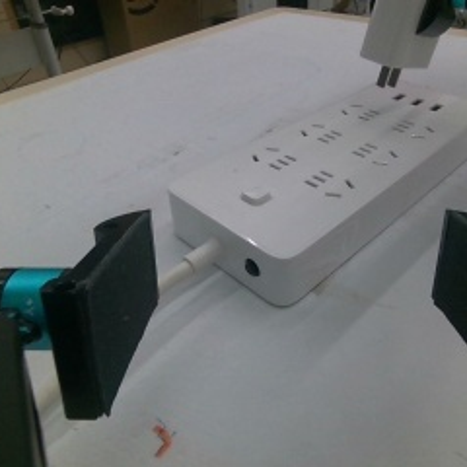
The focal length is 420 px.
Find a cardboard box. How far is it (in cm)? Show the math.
Location: (143, 24)
Endpoints: (104, 28), (197, 20)
Size in the image = √((197 - 104)² + (28 - 20)²) = 93 px
Actual size ≈ 55.7 cm
Distance from the camera = focal length · actual size / size in the image = 420 · 55.7 / 93 = 251.5 cm
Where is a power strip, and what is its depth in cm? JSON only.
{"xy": [294, 199], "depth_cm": 20.6}
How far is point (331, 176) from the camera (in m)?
0.221
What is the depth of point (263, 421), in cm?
15.1
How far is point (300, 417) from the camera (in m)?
0.152
